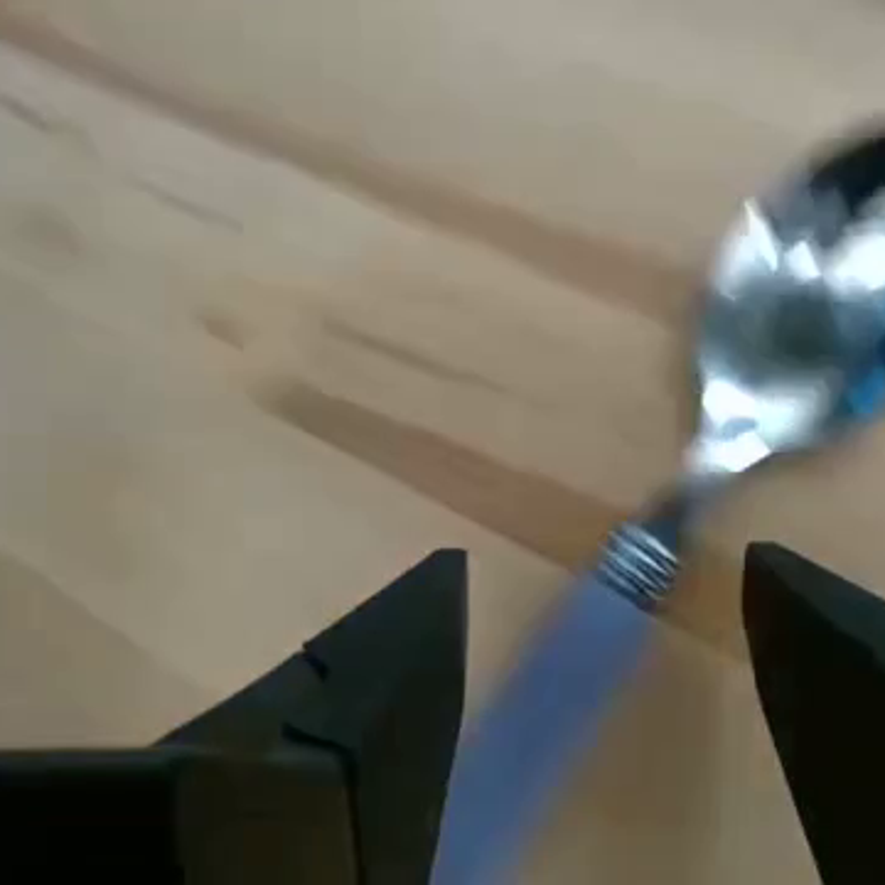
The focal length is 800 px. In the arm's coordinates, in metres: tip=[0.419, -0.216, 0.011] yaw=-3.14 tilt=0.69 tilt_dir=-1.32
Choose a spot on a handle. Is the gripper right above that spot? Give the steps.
Handle: pixel (593, 625)
Going straight down, the gripper lands at: (620, 591)
Gap right in the picture ≈ -0.004 m
Gap up in the picture ≈ -0.005 m
Picture right, in the arm's axes = (cos(yaw), sin(yaw)) = (cos(-3.14), sin(-3.14)) = (-1.000, -0.002)
Picture up, in the arm's axes = (-sin(yaw), cos(yaw)) = (0.002, -1.000)
Move = gap right × picture right + gap up × picture up = -0.004 × (-1.000, -0.002) + (-0.005) × (0.002, -1.000) = (0.004, 0.005) m
New position = tip + move = (0.419, -0.216) + (0.004, 0.005) = (0.423, -0.211) m
Distance to move = √(0.004² + 0.005²) = 0.006 m
Lined up (within 0.02 m)? 0.006 < 0.02, so yes
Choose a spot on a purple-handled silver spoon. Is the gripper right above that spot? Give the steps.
Purple-handled silver spoon: pixel (814, 274)
Going straight down, the gripper lands at: (620, 591)
Gap right in the picture ≈ 0.032 m
Gap up in the picture ≈ 0.047 m
Picture right, in the arm's axes = (cos(yaw), sin(yaw)) = (cos(-3.14), sin(-3.14)) = (-1.000, -0.002)
Picture up, in the arm's axes = (-sin(yaw), cos(yaw)) = (0.002, -1.000)
Move = gap right × picture right + gap up × picture up = 0.032 × (-1.000, -0.002) + 0.047 × (0.002, -1.000) = (-0.032, -0.047) m
New position = tip + move = (0.419, -0.216) + (-0.032, -0.047) = (0.387, -0.263) m
Distance to move = √((-0.032)² + (-0.047)²) = 0.057 m
Lined up (within 0.02 m)? 0.057 ≥ 0.02, so no
